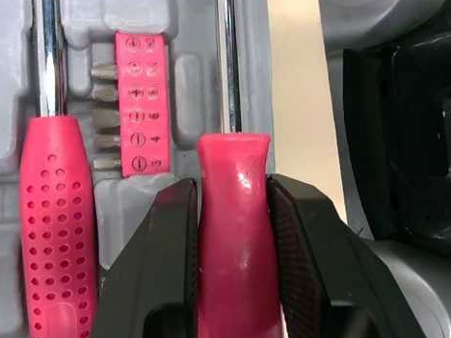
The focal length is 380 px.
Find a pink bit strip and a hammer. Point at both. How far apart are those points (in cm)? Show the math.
Pink bit strip: at (134, 104), depth ≈ 12.1 cm
Hammer: at (51, 187), depth ≈ 11.3 cm
Difference across the image ≈ 3.5 cm
Depth difference = 12.1 − 11.3 = 0.8 cm
Distance = √(difference across the image² + depth difference²) = √(3.5² + 0.8²) = 3.6 cm
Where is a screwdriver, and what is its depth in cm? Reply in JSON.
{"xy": [233, 244], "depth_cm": 8.5}
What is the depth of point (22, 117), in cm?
11.7
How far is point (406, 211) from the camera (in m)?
0.263
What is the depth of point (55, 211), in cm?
11.4
